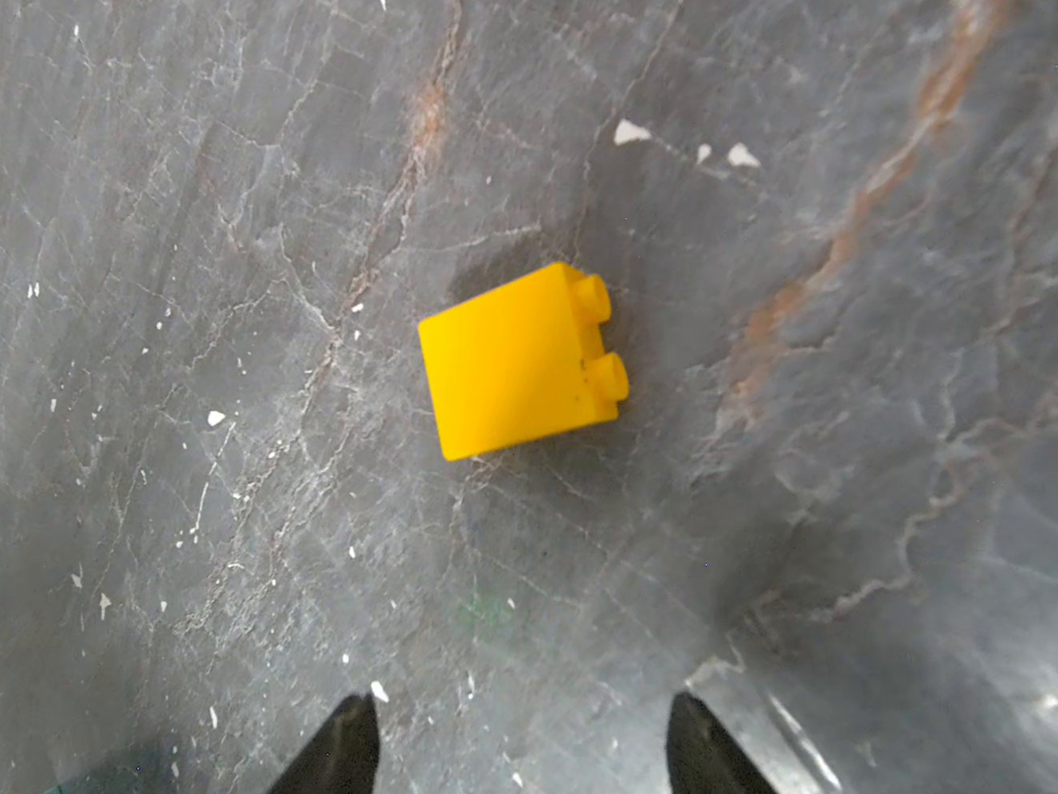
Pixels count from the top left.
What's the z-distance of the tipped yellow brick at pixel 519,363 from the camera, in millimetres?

about 115 mm

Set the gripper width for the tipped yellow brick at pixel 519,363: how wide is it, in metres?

about 0.041 m

